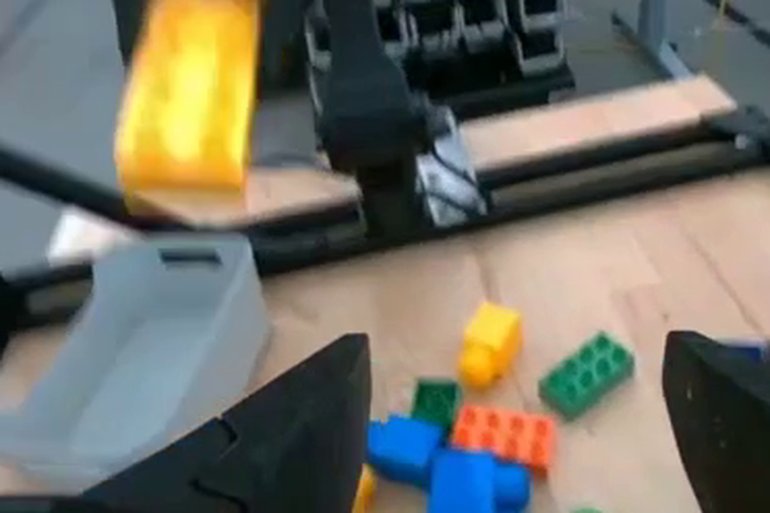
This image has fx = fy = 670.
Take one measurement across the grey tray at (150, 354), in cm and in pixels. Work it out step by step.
Actual span ≈ 21.2 cm
Edge pixels: (43, 484), (242, 238)
Apparent span = √((242 − 43)² + (484 − 238)²) = 316 px
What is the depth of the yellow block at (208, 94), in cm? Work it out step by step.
Actual span ≈ 3.2 cm
Edge pixels: (126, 89), (256, 97)
Apparent span = √((256 − 126)² + (97 − 89)²) = 130 px
Depth = focal length × actual span ÷ apparent span = 670 × 3.2 ÷ 130 = 16.5 cm
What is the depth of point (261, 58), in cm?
19.4
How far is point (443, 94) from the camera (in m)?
2.327
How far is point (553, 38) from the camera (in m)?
2.266
